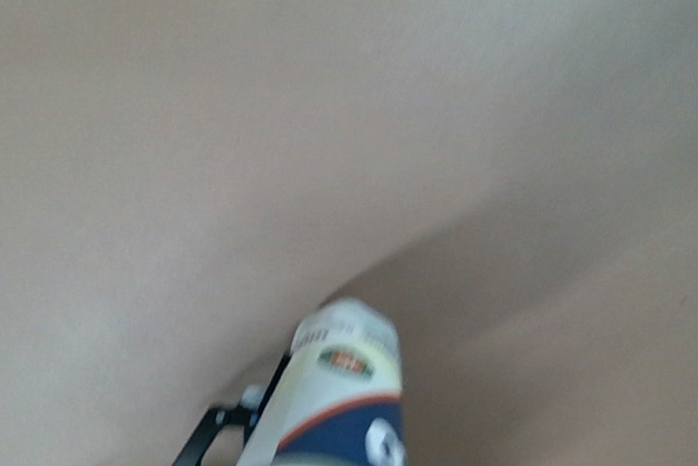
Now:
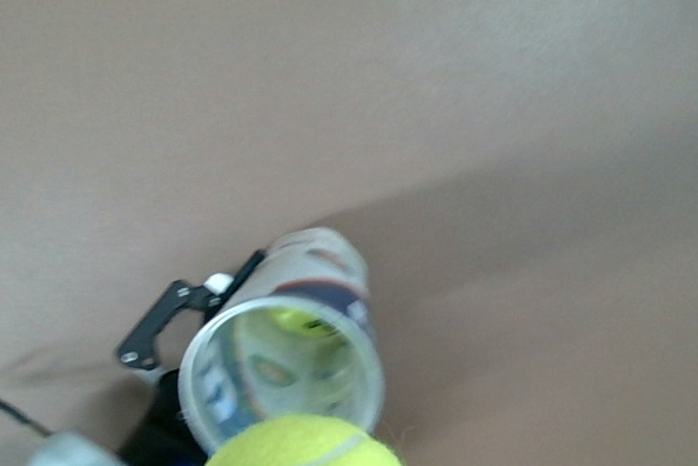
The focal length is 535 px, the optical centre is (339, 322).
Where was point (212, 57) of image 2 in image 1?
[187, 156]
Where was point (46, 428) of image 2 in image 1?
out of view
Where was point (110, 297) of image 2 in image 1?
[149, 405]
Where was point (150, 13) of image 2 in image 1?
[117, 129]
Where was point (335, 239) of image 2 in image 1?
[353, 318]
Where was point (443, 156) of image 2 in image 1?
[448, 197]
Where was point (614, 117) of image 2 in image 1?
[632, 110]
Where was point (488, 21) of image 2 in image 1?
[463, 44]
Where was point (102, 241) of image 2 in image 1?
[129, 356]
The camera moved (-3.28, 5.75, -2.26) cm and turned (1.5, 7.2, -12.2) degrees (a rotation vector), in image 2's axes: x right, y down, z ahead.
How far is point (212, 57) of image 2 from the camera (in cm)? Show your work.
Same point in image 1: (187, 156)
Lens distortion: small
Corrected for the turn = (187, 156) rotated by (-1.5, -7.2, 12.2) degrees = (153, 128)
Parallax in y = 128 - 57 = 71 px
Pixels from centre = 128 - 322 = -194 px
Depth = (focal length * move down - pixels from centre * move ahead) / parallax = (535 * 5.75 - (-194) * (-2.26)) / 71 = (3076.25 - 438.44) / 71 = 2637.81 / 71 = 37.2 cm
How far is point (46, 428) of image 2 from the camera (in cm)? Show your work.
Same point in image 1: out of view, so can't triangulate
Depth by eye ~ 46.5 cm
